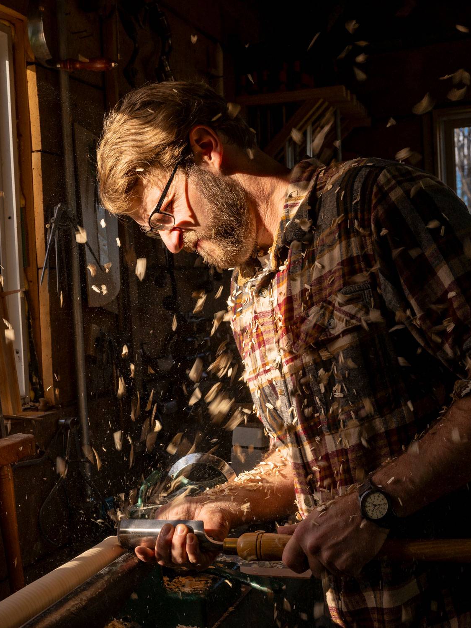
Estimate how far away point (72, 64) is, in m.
2.53
